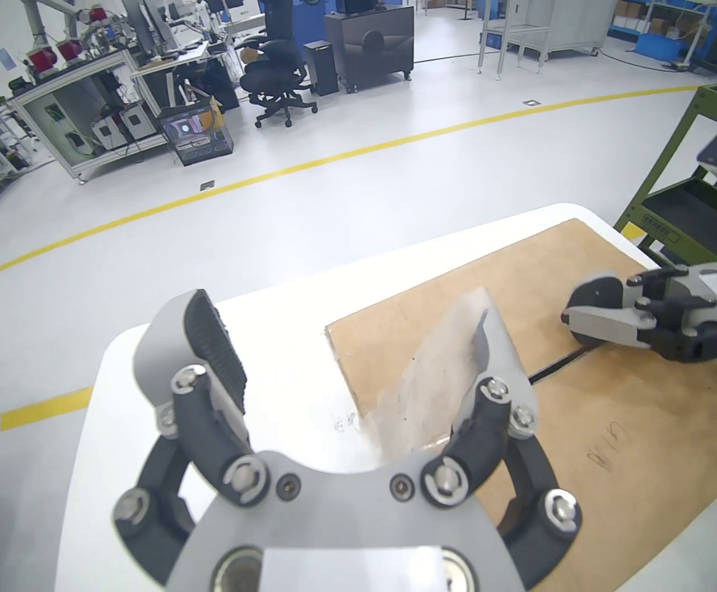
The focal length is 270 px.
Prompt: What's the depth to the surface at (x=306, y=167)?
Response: approximately 2.05 metres

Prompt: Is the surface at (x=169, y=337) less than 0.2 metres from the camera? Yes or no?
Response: yes

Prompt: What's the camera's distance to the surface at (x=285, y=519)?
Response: approximately 0.05 metres

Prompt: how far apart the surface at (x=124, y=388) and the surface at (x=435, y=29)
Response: approximately 6.60 metres

